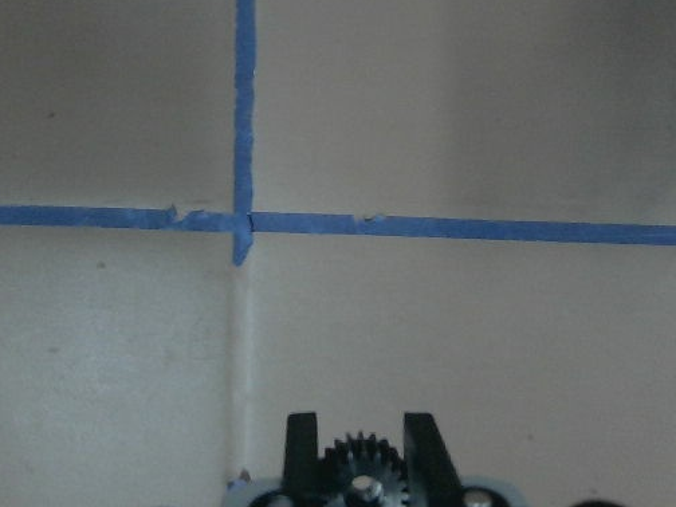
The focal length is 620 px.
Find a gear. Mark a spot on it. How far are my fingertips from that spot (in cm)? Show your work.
Where the fingertips would meet: at (359, 452), depth ≈ 16.0 cm
Gear: at (362, 468), depth ≈ 13.8 cm
Forward = object depth − fingertip depth = 13.8 − 16.0 = -2.2 cm
Right of the fingertips ≈ -0.1 cm
Down from the fingertips ≈ -0.4 cm
Distance = √(forward² + right² + down²) = √((-2.2)² + (-0.1)² + (-0.4)²) = 2.2 cm
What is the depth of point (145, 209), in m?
0.309
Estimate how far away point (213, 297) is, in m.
0.316
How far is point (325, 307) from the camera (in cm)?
31.8
